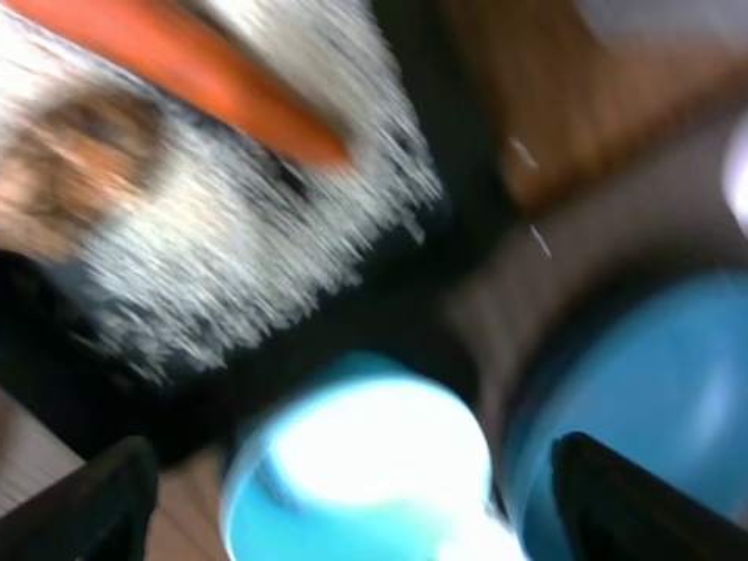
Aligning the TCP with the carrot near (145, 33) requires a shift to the left.
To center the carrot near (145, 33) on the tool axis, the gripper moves 6.3 centimeters to the left and 7.3 centimeters up.
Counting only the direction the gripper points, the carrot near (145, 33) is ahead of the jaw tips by 9.9 centimeters.
